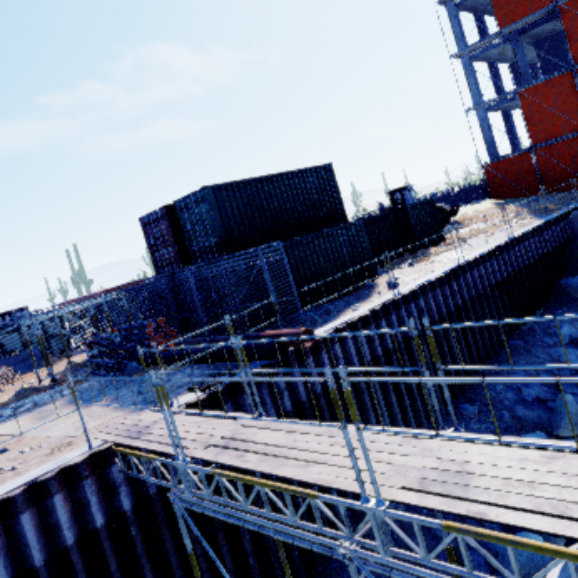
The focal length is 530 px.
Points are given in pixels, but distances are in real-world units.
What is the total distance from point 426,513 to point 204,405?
6585 mm

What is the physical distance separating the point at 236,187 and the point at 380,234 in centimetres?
819

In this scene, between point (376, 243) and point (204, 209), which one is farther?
point (376, 243)

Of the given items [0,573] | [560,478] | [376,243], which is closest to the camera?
[560,478]

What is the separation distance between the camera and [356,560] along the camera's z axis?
19.1ft

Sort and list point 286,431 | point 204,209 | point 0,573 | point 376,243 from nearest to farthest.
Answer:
point 286,431
point 0,573
point 204,209
point 376,243

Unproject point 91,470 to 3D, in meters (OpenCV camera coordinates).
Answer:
(-3.46, 3.18, 10.72)

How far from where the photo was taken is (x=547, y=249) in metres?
23.0

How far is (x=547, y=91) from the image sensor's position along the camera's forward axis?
31203 millimetres

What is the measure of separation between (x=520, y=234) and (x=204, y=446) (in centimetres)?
1773

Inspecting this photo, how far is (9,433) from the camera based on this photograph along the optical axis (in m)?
15.0

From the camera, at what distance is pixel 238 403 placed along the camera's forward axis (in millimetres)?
12696

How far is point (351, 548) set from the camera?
5.90 metres

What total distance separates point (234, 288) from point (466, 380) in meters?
14.1

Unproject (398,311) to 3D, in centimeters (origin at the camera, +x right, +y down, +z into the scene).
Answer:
(343, 63, 1630)

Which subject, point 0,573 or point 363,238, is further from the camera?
point 363,238

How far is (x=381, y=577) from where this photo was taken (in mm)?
13152

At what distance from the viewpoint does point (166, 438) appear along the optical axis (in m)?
9.95

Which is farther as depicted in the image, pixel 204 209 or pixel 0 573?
pixel 204 209

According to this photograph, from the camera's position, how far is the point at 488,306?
19.5 metres

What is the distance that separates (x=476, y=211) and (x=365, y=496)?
98.7 ft

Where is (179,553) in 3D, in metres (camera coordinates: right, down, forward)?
(-2.03, 5.11, 11.61)

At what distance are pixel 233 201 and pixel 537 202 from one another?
2045 cm
